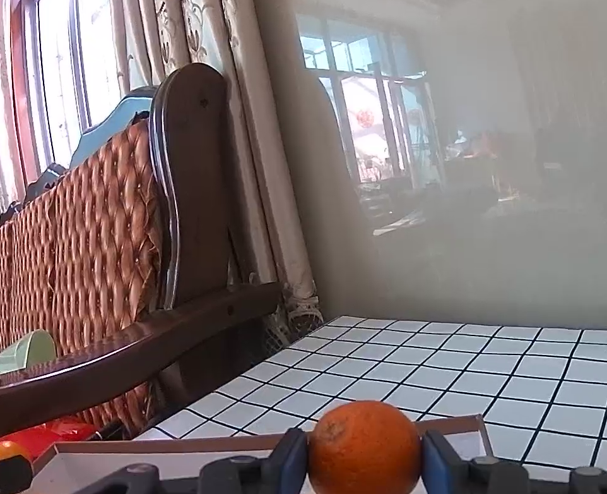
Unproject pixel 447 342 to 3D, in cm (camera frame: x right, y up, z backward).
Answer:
(15.4, -10.1, -48.0)

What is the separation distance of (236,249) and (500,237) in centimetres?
38.0

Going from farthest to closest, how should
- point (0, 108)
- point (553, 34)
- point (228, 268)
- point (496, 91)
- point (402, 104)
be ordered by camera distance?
point (0, 108) → point (228, 268) → point (402, 104) → point (496, 91) → point (553, 34)

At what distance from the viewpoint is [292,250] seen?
68.8cm

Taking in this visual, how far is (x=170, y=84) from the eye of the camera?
614mm

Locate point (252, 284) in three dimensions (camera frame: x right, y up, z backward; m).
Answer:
(-0.077, -0.055, -0.710)

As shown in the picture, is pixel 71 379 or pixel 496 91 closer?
pixel 71 379

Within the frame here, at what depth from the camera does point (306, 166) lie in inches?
27.04

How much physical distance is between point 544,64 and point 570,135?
0.083 metres

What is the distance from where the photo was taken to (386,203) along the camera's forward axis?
61.0 cm

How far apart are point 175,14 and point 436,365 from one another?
671mm

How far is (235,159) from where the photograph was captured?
0.686 meters

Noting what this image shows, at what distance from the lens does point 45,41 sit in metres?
1.722

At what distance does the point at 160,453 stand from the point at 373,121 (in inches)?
18.40

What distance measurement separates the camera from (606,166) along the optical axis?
0.412m

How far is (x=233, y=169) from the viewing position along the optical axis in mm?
690

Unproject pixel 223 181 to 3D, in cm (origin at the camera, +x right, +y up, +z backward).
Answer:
(-11.7, 9.6, -67.3)

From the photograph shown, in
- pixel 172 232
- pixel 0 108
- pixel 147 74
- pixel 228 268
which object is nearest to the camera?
pixel 172 232

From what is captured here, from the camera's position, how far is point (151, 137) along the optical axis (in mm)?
628

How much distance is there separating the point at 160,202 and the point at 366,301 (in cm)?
32.2

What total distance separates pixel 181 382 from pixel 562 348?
0.448 meters

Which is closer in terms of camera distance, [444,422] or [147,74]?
[444,422]

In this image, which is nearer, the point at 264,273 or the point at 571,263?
the point at 571,263
